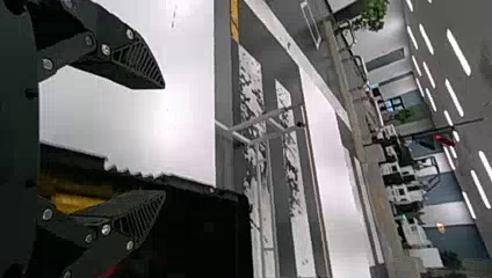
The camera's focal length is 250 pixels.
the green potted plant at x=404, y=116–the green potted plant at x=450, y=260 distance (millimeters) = 5868
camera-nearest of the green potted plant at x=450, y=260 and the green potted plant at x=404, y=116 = green potted plant at x=450, y=260
